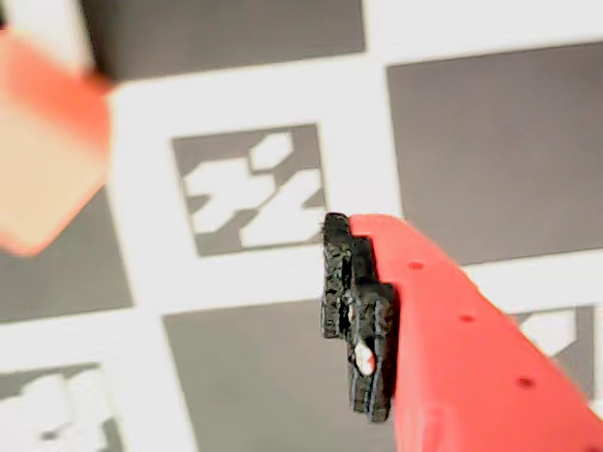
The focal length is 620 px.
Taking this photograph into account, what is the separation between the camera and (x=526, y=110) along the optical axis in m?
0.233

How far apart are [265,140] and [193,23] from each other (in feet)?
0.165

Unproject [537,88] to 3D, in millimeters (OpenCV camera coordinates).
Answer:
(81, -50, 229)

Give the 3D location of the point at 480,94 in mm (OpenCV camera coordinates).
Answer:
(59, -48, 230)

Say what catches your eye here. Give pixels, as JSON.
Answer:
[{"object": "blurred orange cube", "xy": [47, 161]}]

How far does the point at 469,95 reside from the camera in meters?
0.230

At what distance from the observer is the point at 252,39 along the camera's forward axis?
0.716 feet

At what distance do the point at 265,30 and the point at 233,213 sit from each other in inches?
2.84

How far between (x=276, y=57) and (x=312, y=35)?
15 mm

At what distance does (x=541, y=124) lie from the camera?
0.236 meters

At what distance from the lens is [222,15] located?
0.702 feet

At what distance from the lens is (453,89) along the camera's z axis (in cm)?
22.8

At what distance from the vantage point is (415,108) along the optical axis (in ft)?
0.758

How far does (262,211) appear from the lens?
246 mm

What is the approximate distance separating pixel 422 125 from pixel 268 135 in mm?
59
